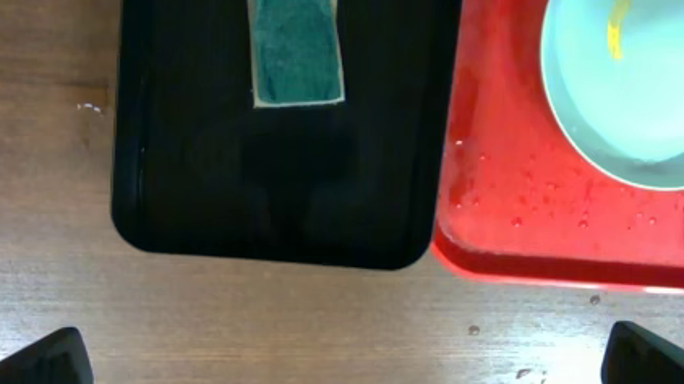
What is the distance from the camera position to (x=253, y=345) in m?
0.361

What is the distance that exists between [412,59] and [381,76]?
0.023 metres

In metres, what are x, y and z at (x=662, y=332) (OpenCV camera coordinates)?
(0.235, 0.103, 0.384)

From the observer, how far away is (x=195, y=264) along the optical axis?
0.348 m

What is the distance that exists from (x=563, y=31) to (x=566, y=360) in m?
0.231

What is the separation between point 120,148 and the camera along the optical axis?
0.979 feet

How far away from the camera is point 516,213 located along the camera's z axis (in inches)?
14.05

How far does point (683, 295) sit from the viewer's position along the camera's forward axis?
0.376 meters

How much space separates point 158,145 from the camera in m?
0.326

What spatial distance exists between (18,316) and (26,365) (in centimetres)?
31.6

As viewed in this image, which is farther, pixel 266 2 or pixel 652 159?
pixel 652 159

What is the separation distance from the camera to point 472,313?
369mm

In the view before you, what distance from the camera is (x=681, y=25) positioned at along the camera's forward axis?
340mm

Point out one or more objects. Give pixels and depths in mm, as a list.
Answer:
- red tray (511, 201): 355 mm

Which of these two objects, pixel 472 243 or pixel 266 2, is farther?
pixel 472 243

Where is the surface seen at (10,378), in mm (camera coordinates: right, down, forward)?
(-47, 26, 76)

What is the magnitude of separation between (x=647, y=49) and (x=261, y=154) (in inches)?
10.41
